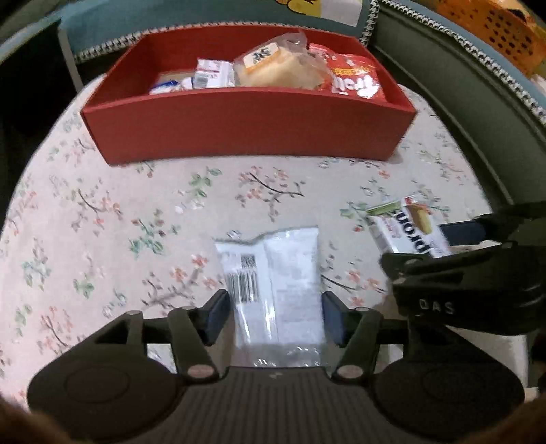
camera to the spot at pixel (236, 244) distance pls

155 mm

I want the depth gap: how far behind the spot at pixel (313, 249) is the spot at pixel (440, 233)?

25 mm

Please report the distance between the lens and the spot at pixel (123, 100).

146 mm

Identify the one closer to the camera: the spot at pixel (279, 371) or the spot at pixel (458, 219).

the spot at pixel (279, 371)

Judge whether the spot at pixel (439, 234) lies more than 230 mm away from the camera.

no

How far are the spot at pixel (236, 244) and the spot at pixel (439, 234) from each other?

161 mm

